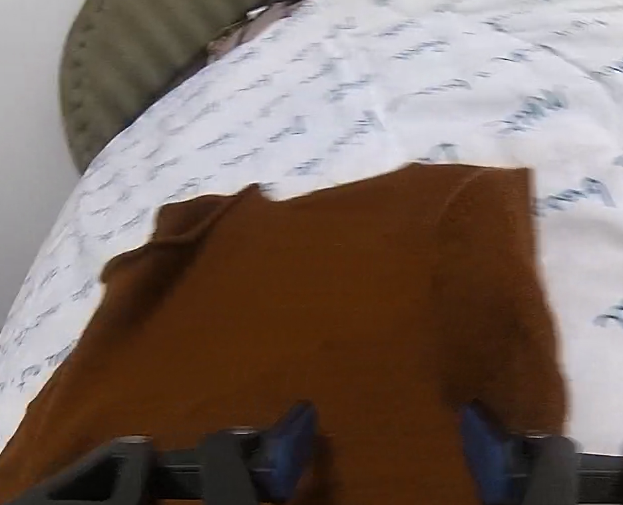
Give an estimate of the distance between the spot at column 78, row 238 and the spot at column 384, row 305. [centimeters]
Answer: Around 42.2cm.
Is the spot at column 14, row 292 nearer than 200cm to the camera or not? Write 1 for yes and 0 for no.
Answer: 1
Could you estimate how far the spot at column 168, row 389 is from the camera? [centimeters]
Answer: Around 24.8cm.
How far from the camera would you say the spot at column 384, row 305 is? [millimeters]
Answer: Around 200mm.
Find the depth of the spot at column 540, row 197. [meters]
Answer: Around 0.191m.
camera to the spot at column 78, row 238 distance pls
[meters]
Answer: Around 0.505m.
